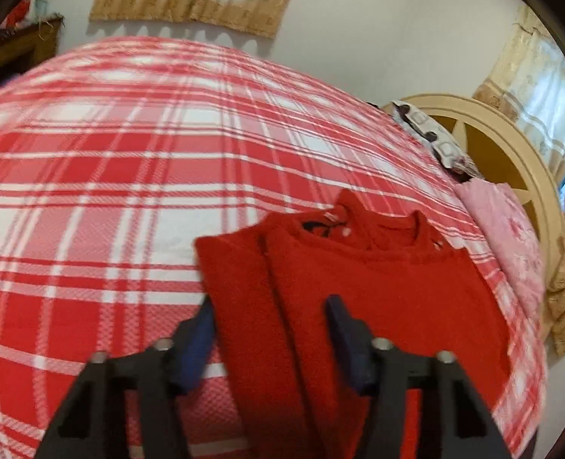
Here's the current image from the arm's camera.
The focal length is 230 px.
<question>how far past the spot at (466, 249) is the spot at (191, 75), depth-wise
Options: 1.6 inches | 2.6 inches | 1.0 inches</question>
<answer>1.6 inches</answer>
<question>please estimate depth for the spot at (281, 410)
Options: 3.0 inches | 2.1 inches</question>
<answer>3.0 inches</answer>
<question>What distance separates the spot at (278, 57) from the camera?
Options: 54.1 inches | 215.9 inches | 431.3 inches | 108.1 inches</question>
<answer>54.1 inches</answer>
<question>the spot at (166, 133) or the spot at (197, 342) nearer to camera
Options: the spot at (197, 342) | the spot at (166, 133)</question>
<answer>the spot at (197, 342)</answer>
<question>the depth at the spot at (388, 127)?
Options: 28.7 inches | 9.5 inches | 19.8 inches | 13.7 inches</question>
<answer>28.7 inches</answer>
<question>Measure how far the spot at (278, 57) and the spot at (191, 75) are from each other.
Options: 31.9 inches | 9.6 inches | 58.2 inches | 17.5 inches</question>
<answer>58.2 inches</answer>
